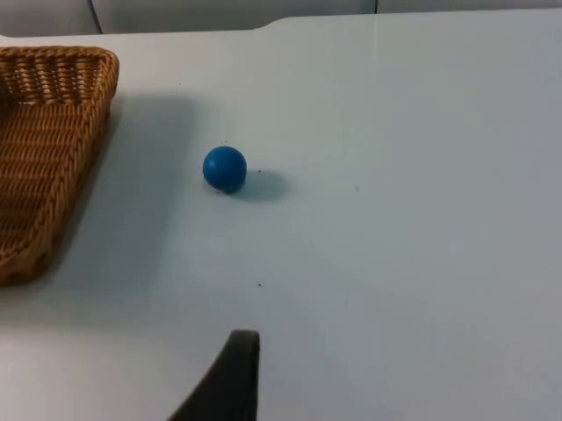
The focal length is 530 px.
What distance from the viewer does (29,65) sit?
58.4 cm

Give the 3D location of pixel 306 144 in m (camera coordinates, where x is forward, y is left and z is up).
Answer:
(0.573, -0.028, 0.088)

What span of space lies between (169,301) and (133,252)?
67mm

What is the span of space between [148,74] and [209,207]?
252mm

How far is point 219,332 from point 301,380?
0.248ft

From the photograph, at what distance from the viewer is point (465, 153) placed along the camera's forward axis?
55.2cm

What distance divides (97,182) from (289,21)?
1.215 ft

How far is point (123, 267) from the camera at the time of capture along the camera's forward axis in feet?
1.551

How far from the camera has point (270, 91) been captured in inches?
25.13

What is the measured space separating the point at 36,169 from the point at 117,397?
0.877ft

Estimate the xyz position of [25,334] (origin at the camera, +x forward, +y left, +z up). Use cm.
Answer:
(43.2, 20.4, -8.7)

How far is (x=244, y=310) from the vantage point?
0.438 meters

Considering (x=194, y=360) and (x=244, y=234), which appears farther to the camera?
(x=244, y=234)

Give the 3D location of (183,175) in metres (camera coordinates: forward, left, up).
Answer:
(0.548, 0.098, 0.051)

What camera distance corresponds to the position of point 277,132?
0.587 metres

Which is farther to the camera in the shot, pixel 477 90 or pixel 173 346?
pixel 477 90

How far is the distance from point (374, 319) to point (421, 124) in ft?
0.847

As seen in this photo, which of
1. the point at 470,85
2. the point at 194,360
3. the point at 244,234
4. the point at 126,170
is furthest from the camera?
the point at 470,85

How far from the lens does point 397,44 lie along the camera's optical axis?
696 millimetres

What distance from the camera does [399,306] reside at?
0.434 m

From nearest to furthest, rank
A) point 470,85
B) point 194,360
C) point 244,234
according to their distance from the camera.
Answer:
point 194,360 < point 244,234 < point 470,85

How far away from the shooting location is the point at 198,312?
438 mm

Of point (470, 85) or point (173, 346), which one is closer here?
point (173, 346)
